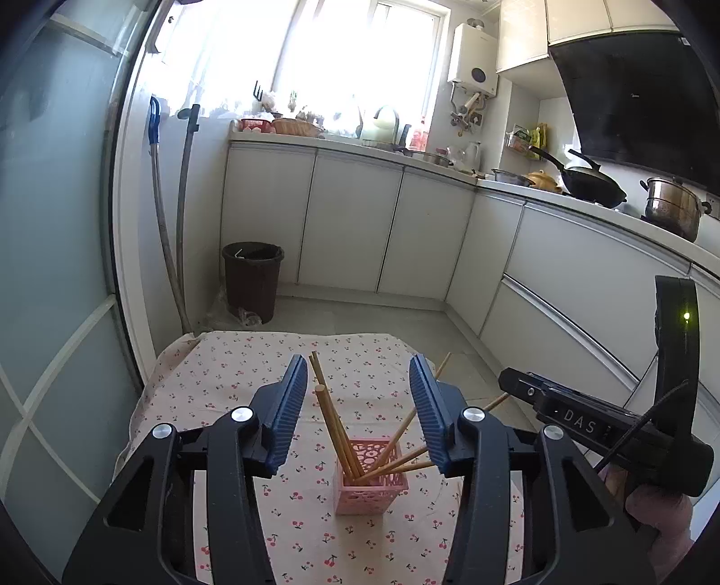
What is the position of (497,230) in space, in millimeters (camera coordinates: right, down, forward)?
(606, -280, 1093)

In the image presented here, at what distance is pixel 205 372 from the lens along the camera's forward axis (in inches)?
18.43

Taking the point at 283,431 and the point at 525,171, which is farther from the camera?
the point at 525,171

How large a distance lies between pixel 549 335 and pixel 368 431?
715 mm

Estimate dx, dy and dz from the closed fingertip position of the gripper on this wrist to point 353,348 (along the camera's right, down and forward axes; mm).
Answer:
(-14, 93, 512)

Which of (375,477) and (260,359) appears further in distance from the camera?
(260,359)

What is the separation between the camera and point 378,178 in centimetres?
117.8

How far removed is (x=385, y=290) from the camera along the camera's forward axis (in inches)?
56.61

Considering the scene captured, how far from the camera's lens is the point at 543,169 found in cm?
131.3

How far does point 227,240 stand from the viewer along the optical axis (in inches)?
46.66

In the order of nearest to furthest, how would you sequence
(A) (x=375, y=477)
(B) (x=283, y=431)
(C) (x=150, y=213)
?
(B) (x=283, y=431) < (A) (x=375, y=477) < (C) (x=150, y=213)

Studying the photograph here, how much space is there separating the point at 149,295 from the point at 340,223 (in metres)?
0.882

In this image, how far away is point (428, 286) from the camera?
1.466m

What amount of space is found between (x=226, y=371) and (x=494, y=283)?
1061 mm

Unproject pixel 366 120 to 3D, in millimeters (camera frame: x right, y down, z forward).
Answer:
(39, -1051, 1448)

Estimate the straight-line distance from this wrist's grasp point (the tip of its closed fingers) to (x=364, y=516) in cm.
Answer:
30.6

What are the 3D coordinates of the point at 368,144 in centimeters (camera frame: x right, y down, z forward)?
(5.1, -88.2, 147.0)

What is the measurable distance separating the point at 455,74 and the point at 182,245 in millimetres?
1817

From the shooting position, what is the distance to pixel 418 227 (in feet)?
4.298

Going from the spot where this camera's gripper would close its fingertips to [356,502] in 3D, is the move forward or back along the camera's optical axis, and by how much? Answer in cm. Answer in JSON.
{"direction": "forward", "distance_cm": 13.0}

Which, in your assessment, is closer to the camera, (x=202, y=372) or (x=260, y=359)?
(x=202, y=372)

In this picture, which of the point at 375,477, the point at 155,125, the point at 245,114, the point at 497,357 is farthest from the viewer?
the point at 245,114

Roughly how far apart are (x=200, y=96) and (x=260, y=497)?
1003 millimetres

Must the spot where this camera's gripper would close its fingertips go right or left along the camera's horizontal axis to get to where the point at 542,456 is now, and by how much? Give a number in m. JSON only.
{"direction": "right", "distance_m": 0.051}

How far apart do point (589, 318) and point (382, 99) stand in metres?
1.744

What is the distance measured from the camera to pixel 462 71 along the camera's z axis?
50.43 inches

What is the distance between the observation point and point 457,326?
1.414 meters
